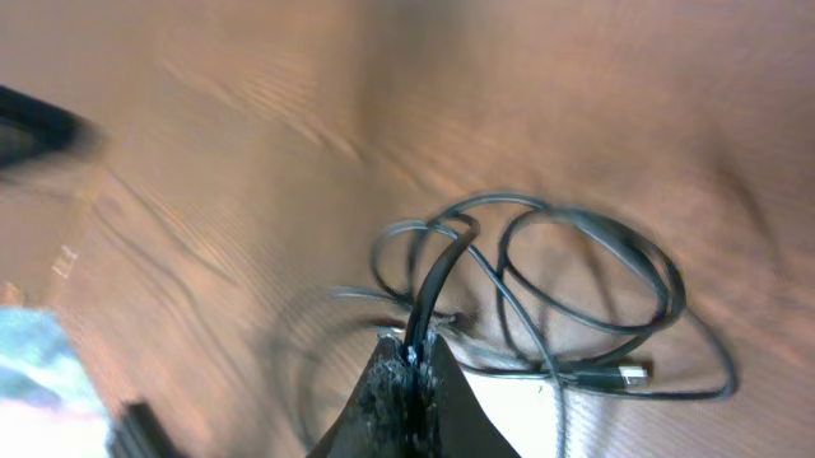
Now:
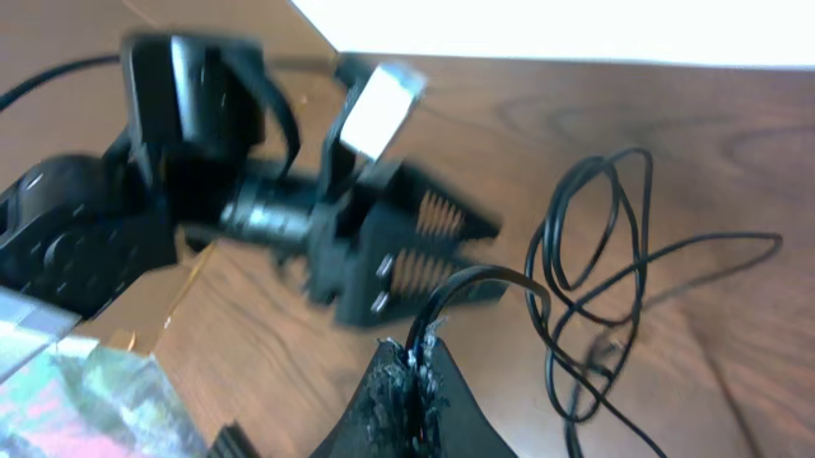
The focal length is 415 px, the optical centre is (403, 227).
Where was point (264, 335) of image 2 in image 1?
[166, 283]
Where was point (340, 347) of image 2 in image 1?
[257, 300]
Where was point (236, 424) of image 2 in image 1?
[143, 400]
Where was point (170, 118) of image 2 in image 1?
moved
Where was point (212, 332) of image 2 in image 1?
[109, 280]
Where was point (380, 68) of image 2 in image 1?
moved
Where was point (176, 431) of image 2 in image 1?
hidden
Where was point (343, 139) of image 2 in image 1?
moved
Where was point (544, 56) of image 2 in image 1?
out of view
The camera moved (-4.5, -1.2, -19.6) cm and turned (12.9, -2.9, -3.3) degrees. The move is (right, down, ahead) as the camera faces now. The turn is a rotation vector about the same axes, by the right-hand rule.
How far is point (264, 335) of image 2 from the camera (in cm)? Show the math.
Same point in image 1: (166, 283)
Lens distortion: small
With the camera's turn undone = (166, 283) rotated by (-12.9, 2.9, 3.3) degrees = (176, 366)
Disparity in x = 176 − 264 = -88 px
Pixels from centre = 176 − 403 = -227 px
Depth = (focal length × move right − pixels from centre × move ahead) ÷ disparity = (415 × (-4.5) − (-227) × (-19.6)) ÷ (-88) = (-1867.5 − 4449.2) ÷ (-88) = -6316.7 ÷ (-88) = 71.8 cm
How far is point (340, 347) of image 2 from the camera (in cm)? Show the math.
Same point in image 1: (257, 300)
Lens distortion: small
With the camera's turn undone = (257, 300) rotated by (-12.9, 2.9, 3.3) degrees = (265, 391)
Disparity in x = 265 − 340 = -75 px
Pixels from centre = 265 − 403 = -138 px
Depth = (focal length × move right − pixels from centre × move ahead) ÷ disparity = (415 × (-4.5) − (-138) × (-19.6)) ÷ (-75) = (-1867.5 − 2704.8) ÷ (-75) = -4572.3 ÷ (-75) = 61.0 cm
